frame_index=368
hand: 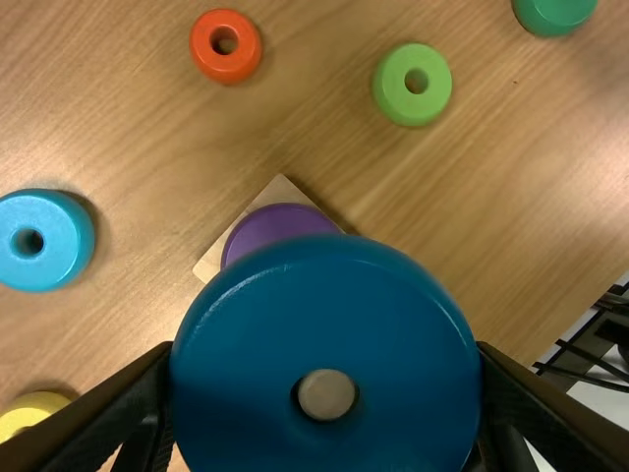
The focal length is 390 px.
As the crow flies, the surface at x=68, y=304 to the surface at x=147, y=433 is 21.7cm.
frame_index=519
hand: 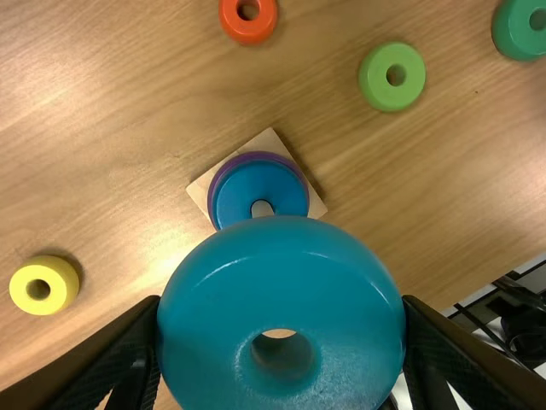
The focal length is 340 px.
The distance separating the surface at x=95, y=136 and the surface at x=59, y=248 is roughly 10.0cm.
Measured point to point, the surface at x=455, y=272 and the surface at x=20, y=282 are 38.2cm apart.
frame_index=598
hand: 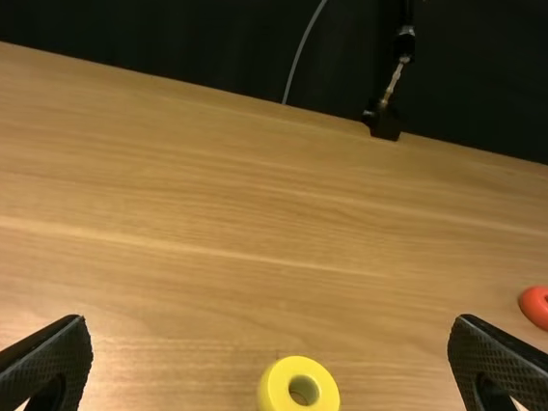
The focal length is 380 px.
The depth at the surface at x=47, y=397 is 6.5cm.
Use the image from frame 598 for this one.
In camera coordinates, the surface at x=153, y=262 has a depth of 28.0cm.
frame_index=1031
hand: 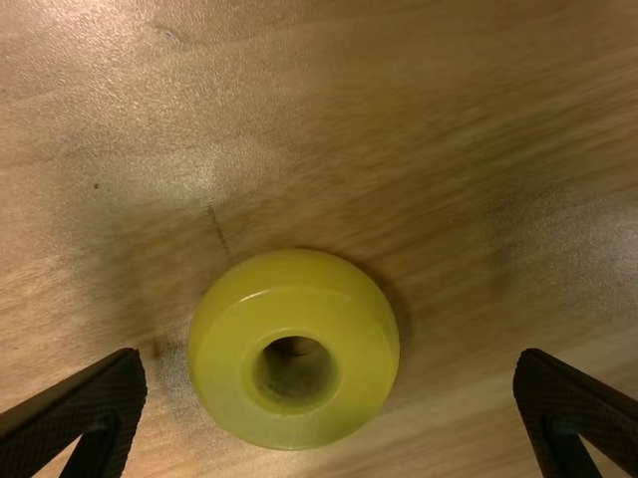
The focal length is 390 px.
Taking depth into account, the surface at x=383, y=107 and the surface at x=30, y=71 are 7.3cm apart.
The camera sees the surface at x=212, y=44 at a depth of 8.0cm.
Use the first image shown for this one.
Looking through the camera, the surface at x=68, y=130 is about 24.1cm away.
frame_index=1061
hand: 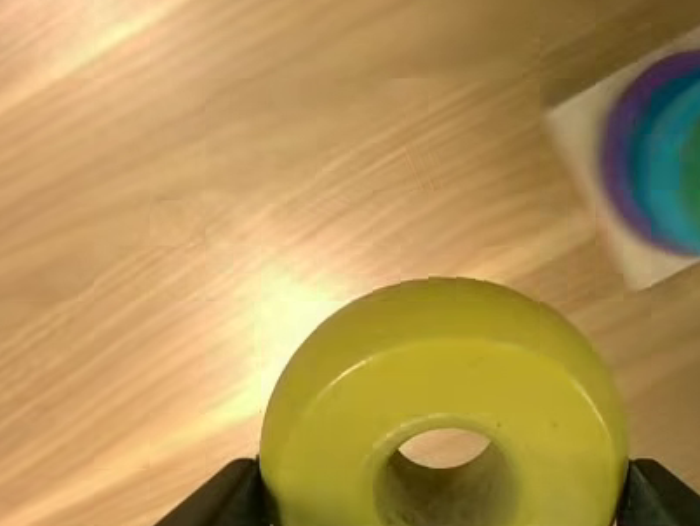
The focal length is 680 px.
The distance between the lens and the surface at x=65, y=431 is 33.4cm.
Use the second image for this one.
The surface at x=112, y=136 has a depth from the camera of 26.7cm.
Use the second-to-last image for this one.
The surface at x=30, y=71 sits 7.8cm from the camera.
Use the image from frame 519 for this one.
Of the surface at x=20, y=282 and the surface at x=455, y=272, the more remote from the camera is the surface at x=455, y=272.
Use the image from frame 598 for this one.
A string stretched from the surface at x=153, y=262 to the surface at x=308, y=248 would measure 13.5cm.
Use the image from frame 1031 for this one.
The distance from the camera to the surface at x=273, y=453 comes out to 11.5cm.
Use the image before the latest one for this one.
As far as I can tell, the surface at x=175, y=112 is 8.3cm from the camera.
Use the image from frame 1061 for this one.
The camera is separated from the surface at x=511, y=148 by 28.4cm.
